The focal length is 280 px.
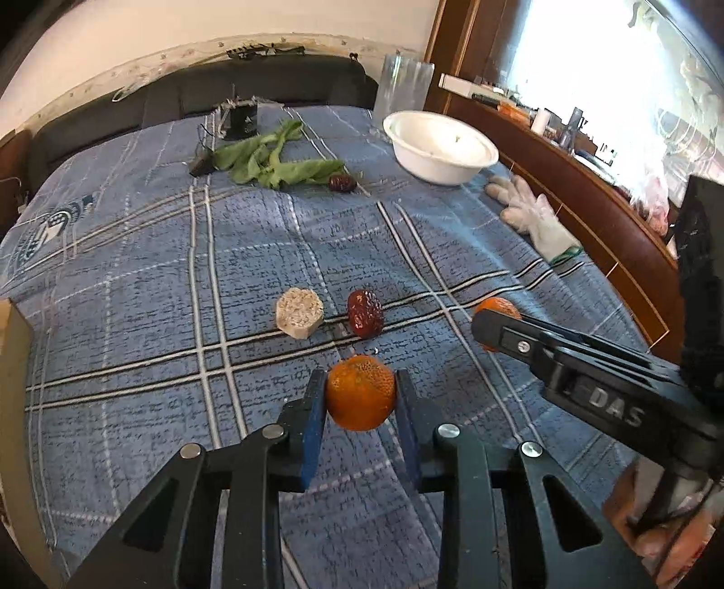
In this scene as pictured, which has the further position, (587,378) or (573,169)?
(573,169)

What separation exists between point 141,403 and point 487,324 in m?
0.192

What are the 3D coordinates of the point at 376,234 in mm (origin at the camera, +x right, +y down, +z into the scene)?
(13, -56, 217)

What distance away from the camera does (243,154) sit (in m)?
0.267

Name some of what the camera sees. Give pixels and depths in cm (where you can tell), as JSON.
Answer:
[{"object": "blue plaid cloth", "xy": [181, 254], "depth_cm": 17.1}, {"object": "cardboard box", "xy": [14, 363]}, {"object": "white bowl", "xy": [441, 147], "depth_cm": 34.0}, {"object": "red date", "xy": [365, 313], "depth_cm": 15.8}, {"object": "clear glass", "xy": [403, 86]}]

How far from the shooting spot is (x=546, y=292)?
215 mm

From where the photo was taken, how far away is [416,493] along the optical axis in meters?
0.110

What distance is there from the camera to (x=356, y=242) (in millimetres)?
213

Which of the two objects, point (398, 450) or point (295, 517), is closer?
point (295, 517)

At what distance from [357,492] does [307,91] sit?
1.292 m

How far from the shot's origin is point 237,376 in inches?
5.21

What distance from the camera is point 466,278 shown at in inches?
8.07

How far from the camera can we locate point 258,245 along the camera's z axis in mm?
187

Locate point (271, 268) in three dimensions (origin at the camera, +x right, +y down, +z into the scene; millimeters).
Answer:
(-59, -24, 178)

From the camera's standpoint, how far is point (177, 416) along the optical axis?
0.364 feet

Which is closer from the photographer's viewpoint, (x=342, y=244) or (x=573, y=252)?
(x=342, y=244)

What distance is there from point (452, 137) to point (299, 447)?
41.0 cm

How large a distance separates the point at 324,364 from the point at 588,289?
0.965 ft
